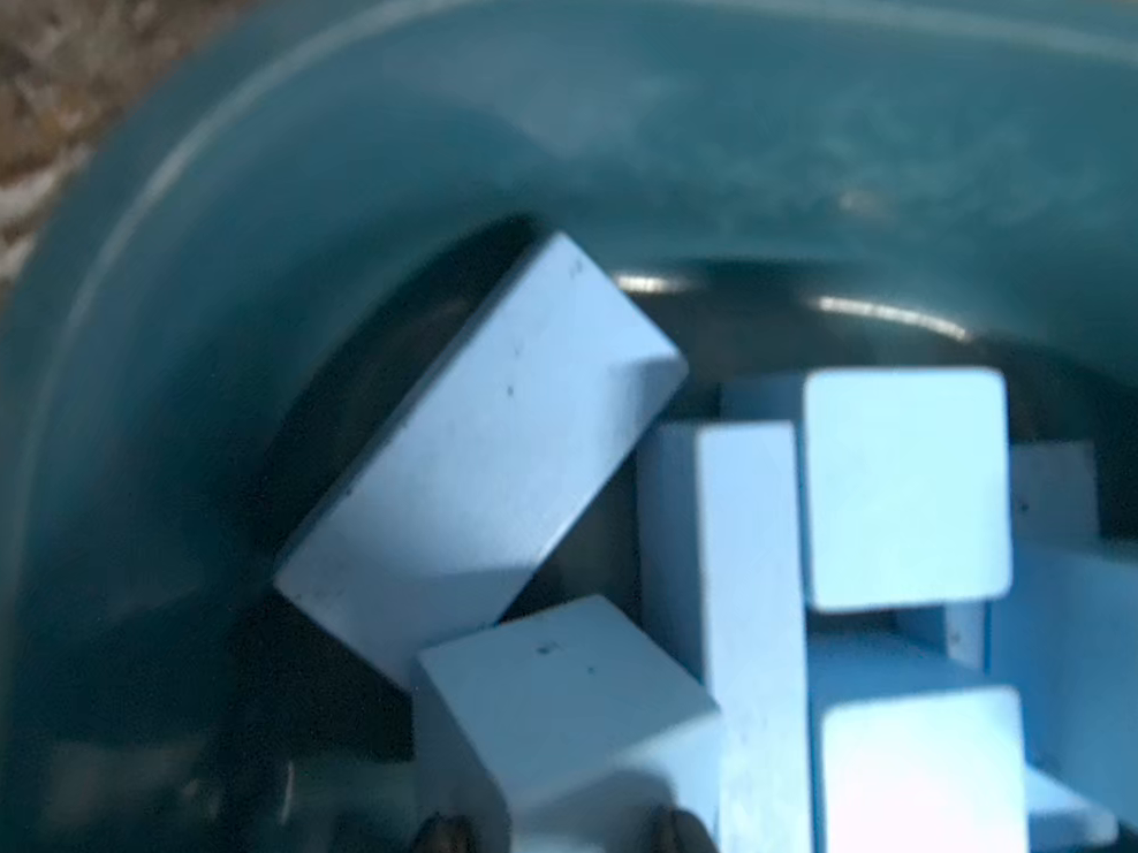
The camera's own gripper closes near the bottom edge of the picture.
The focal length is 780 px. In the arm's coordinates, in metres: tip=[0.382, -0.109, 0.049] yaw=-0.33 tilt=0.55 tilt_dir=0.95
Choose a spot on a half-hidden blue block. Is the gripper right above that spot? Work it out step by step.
Half-hidden blue block: at (562, 693)
Going straight down, the gripper lands at: (549, 845)
Gap right in the picture: about 0.003 m
Gap up in the picture: about 0.017 m
Picture right, in the arm's axes = (cos(yaw), sin(yaw)) = (cos(-0.33), sin(-0.33)) = (0.946, -0.324)
Picture up, in the arm's axes = (-sin(yaw), cos(yaw)) = (0.324, 0.946)
Move = gap right * picture right + gap up * picture up = 0.003 * (0.946, -0.324) + 0.017 * (0.324, 0.946) = (0.008, 0.015) m
Goal = tip + move = (0.382, -0.109) + (0.008, 0.015) = (0.390, -0.094) m
Distance to move = sqrt(0.008^2 + 0.015^2) = 0.017 m
Lined up (within 0.02 m)? 0.017 < 0.02, so yes
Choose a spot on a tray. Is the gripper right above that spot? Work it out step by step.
Tray: at (659, 97)
Going straight down, the gripper lands at: (549, 845)
Gap right in the picture: about 0.009 m
Gap up in the picture: about 0.080 m
Picture right, in the arm's axes = (cos(yaw), sin(yaw)) = (cos(-0.33), sin(-0.33)) = (0.946, -0.324)
Picture up, in the arm's axes = (-sin(yaw), cos(yaw)) = (0.324, 0.946)
Move = gap right * picture right + gap up * picture up = 0.009 * (0.946, -0.324) + 0.080 * (0.324, 0.946) = (0.034, 0.073) m
Goal = tip + move = (0.382, -0.109) + (0.034, 0.073) = (0.416, -0.036) m
Distance to move = sqrt(0.034^2 + 0.073^2) = 0.081 m
Lined up (within 0.02 m)? 0.081 >= 0.02, so no
